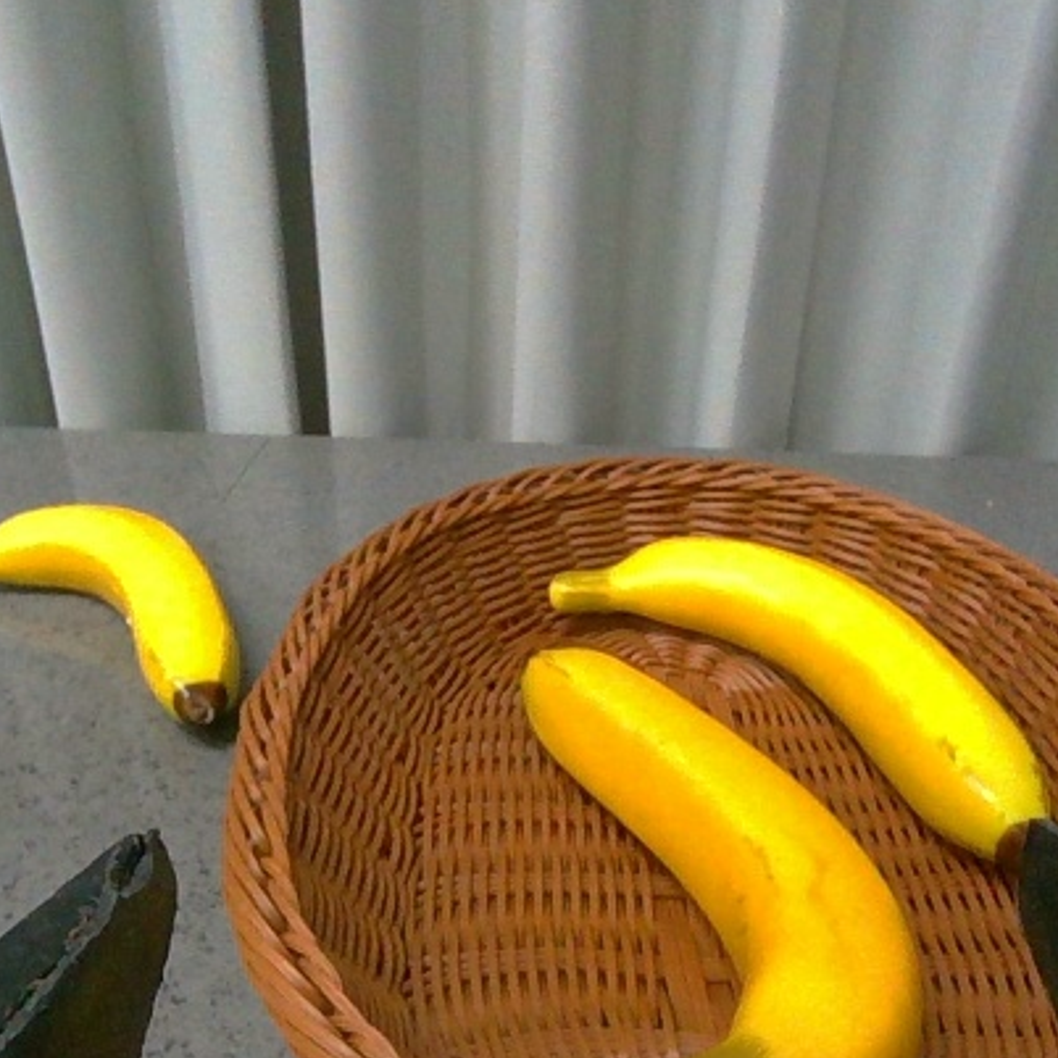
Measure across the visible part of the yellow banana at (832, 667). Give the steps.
Physical size ~ 16.0 cm
Edge pixels: (635, 553), (1042, 790)
Size in pixels = sqrt((1042 - 635)**2 + (790 - 553)**2) = 471 px
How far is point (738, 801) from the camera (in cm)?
26.8
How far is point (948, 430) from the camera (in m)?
0.622
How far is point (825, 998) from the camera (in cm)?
21.5
